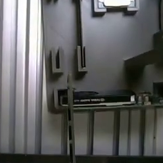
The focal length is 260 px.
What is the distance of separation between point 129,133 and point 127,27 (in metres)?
0.16

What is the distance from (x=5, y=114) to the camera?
14.82 inches

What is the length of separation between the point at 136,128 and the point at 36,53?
0.19 meters

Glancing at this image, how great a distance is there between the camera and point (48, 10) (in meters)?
0.39

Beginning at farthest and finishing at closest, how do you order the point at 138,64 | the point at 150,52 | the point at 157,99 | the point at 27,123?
the point at 27,123, the point at 138,64, the point at 157,99, the point at 150,52

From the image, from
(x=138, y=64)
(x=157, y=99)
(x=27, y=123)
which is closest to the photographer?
(x=157, y=99)

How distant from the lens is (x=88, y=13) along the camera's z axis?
15.41 inches

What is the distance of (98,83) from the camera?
1.268ft

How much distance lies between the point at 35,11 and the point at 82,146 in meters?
0.21

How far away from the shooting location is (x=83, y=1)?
1.282ft

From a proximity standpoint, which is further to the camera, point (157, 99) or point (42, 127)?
point (42, 127)

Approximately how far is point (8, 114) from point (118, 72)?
0.18 meters

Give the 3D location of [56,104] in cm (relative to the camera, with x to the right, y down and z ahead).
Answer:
(-3.4, 3.1, 34.0)

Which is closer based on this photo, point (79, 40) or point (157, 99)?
point (157, 99)

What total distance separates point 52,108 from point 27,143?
0.216 ft

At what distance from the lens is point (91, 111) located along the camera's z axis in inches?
15.63

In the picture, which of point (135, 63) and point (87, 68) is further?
point (87, 68)

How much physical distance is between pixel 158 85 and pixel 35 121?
18.8 centimetres

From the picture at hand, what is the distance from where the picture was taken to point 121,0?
0.39 m

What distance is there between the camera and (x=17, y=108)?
38.0 cm

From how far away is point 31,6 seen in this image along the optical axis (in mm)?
389

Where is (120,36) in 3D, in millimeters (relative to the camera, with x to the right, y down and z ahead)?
(56, -65, 396)

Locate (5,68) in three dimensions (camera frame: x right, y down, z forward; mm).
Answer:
(-113, -19, 379)
